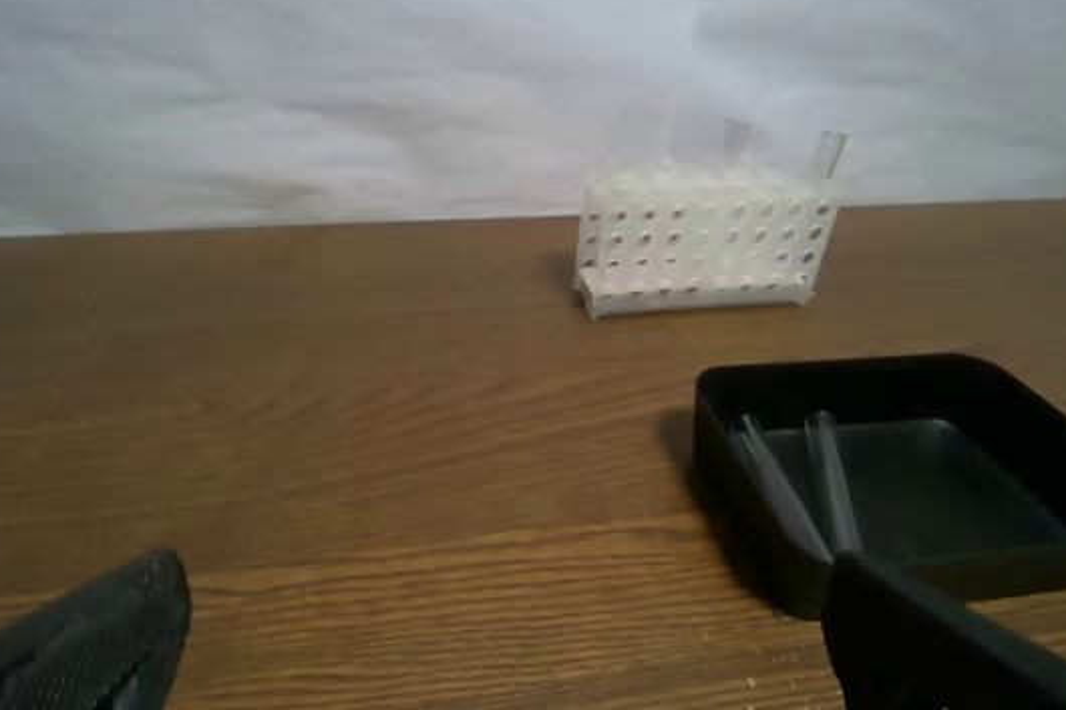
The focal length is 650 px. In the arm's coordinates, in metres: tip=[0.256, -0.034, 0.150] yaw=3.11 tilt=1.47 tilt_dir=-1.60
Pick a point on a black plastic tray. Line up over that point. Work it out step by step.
Black plastic tray: pixel (1004, 507)
Spot straight below the gripper: below the picture
Gap right in the picture ~ 0.257 m
Gap up in the picture ~ 0.183 m
Picture right, in the arm's axes = (cos(yaw), sin(yaw)) = (cos(3.11), sin(3.11)) = (-1.000, 0.032)
Picture up, in the arm's axes = (-sin(yaw), cos(yaw)) = (-0.032, -1.000)
Move = gap right * picture right + gap up * picture up = 0.257 * (-1.000, 0.032) + 0.183 * (-0.032, -1.000) = (-0.263, -0.175) m
New position = tip + move = (0.256, -0.034) + (-0.263, -0.175) = (-0.007, -0.209) m
Distance to move = sqrt((-0.263)**2 + (-0.175)**2) = 0.316 m
Already lined up (within 0.02 m)? 0.316 >= 0.02, so no
